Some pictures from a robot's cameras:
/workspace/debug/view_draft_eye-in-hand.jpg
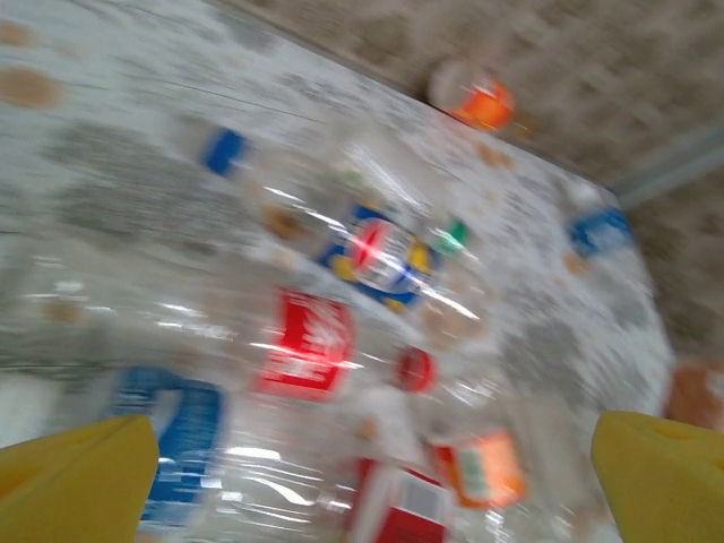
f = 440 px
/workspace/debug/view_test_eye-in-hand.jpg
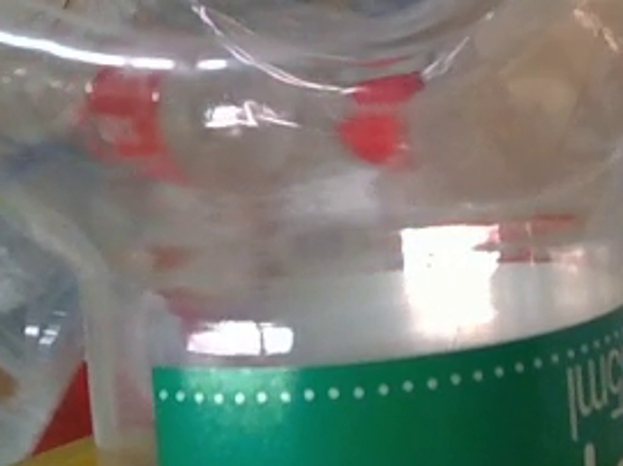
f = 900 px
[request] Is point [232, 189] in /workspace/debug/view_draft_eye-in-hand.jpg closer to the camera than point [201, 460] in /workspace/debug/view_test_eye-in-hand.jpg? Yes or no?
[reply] No
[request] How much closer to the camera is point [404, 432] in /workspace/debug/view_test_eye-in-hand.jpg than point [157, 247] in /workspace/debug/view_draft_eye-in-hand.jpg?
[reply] 216 millimetres
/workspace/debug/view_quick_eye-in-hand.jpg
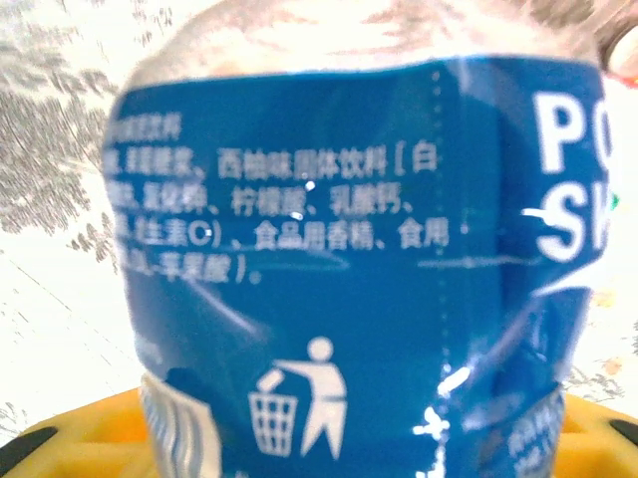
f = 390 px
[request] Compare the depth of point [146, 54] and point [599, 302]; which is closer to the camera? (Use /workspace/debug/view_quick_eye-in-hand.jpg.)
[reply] Point [146, 54]
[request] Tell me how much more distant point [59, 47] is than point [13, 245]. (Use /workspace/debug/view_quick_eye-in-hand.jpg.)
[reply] About 43 millimetres
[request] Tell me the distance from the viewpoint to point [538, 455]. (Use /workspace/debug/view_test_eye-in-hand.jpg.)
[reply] About 56 millimetres
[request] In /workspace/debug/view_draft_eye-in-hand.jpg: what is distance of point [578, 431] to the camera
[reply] About 446 millimetres
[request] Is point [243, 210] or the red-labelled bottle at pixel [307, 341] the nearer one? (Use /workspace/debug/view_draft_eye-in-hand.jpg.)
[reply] The red-labelled bottle at pixel [307, 341]
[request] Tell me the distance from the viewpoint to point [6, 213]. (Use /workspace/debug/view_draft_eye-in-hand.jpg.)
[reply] About 228 millimetres
